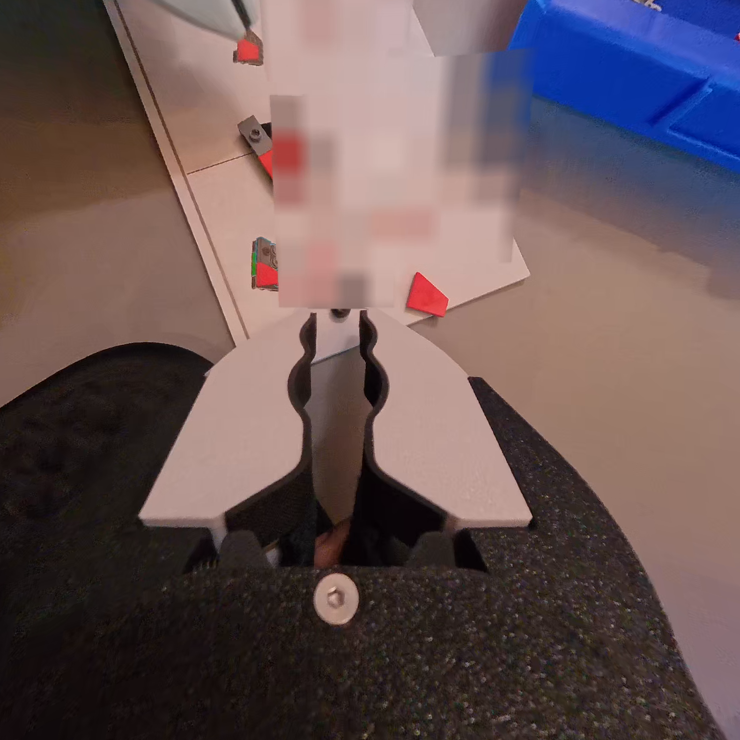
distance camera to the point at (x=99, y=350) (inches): 5.7
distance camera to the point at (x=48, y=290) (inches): 5.6
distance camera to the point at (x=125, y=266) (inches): 5.7
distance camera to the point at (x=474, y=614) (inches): 2.1
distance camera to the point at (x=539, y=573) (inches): 2.4
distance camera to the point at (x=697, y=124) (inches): 5.4
